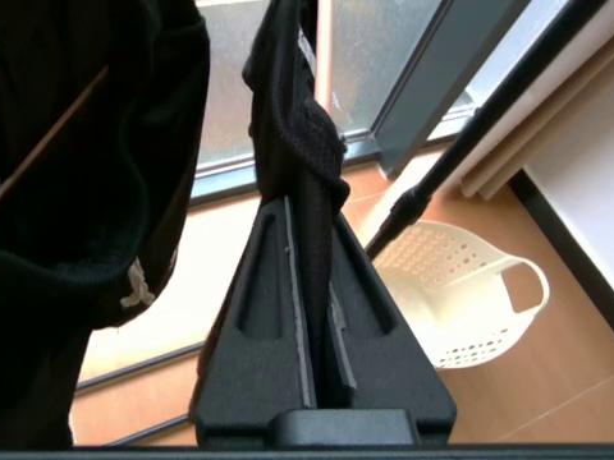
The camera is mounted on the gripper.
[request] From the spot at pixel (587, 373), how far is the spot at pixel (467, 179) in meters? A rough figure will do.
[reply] Roughly 0.7 metres.
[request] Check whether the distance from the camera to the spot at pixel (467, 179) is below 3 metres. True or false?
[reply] true
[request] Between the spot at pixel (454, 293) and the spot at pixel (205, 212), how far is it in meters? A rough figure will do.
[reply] 0.8 metres
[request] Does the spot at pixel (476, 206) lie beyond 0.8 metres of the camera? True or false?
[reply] true
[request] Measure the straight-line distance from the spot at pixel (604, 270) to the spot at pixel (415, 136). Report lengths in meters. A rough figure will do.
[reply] About 0.9 metres apart.
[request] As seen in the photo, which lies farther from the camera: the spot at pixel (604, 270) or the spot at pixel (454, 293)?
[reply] The spot at pixel (604, 270) is the more distant one.
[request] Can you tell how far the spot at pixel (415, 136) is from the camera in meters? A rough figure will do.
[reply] Roughly 1.5 metres from the viewpoint.
